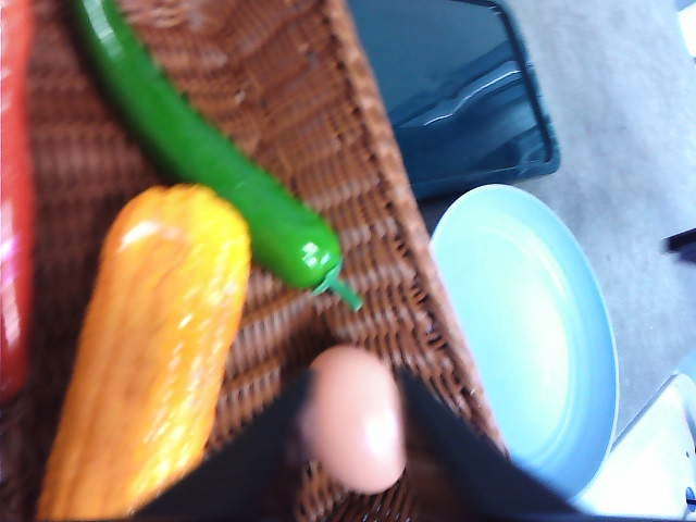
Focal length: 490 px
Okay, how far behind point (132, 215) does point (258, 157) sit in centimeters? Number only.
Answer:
8.2
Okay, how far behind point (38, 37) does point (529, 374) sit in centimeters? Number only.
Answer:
16.6
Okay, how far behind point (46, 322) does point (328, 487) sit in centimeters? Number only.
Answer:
5.5
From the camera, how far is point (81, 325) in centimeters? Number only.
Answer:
17.9
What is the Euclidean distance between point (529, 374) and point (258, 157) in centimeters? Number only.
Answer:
23.9
